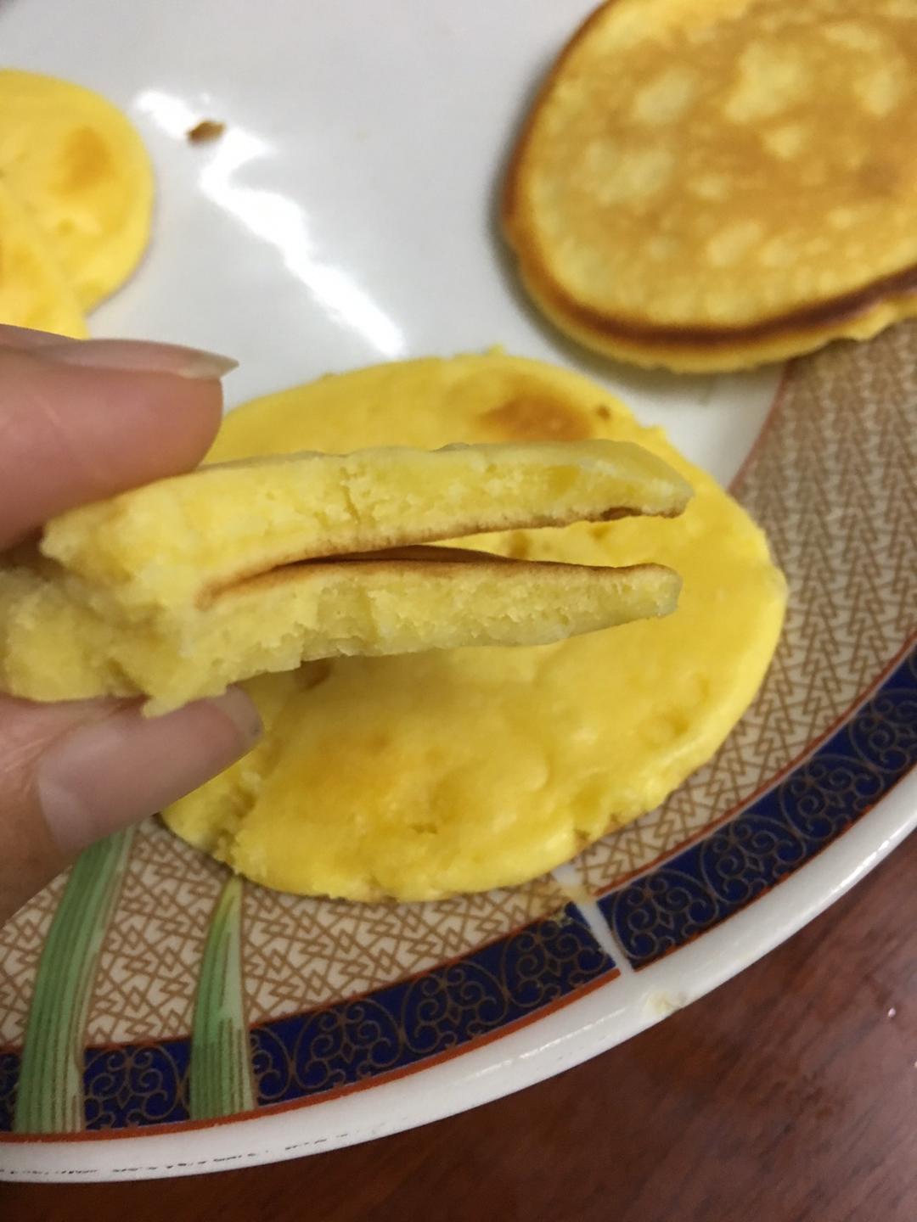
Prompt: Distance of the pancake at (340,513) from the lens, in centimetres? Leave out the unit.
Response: 13.1

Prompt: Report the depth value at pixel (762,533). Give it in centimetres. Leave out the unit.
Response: 18.6

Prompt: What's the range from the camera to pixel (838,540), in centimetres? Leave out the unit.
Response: 18.3

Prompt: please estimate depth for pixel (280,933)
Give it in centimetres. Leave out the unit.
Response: 16.9

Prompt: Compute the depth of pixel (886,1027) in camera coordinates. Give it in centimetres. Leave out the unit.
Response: 17.6

